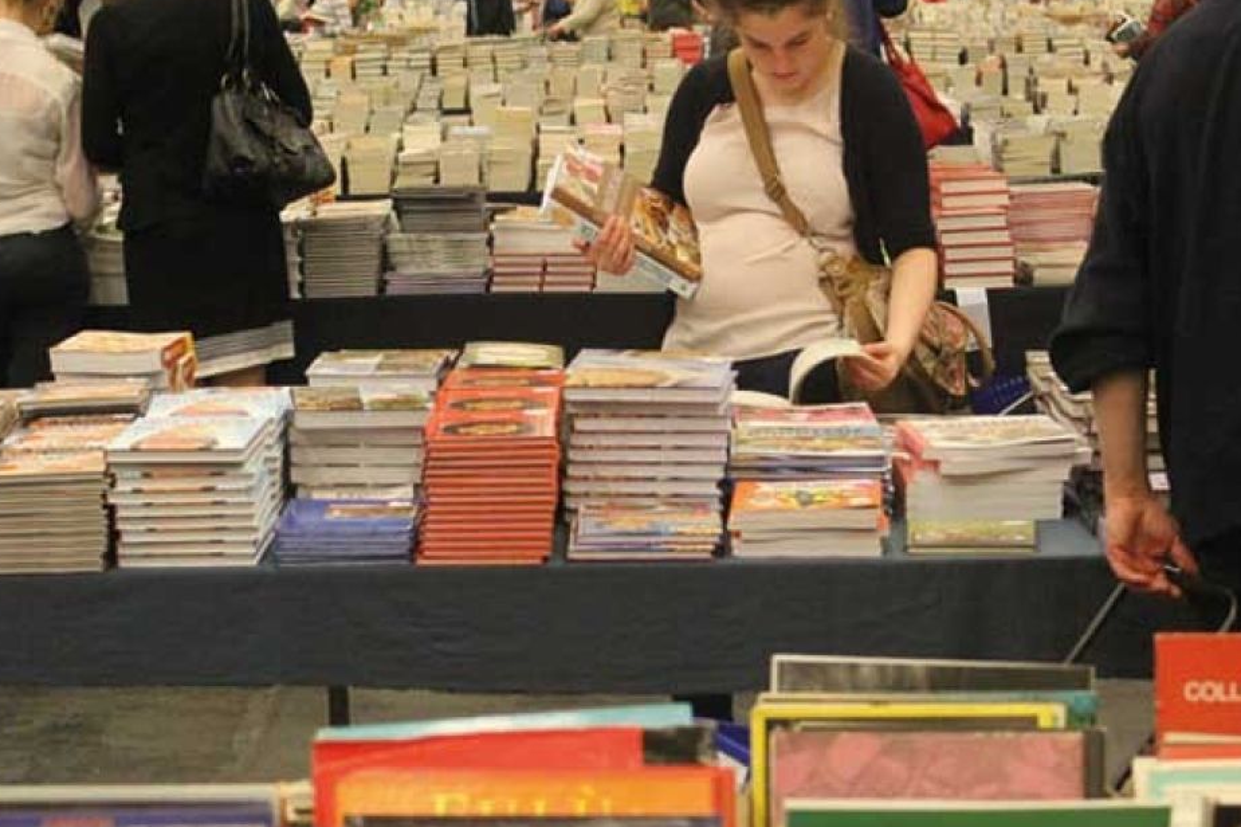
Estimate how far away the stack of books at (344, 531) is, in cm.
374.0
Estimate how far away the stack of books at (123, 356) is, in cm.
435.5
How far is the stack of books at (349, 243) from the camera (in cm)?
625.8
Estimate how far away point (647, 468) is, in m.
3.750
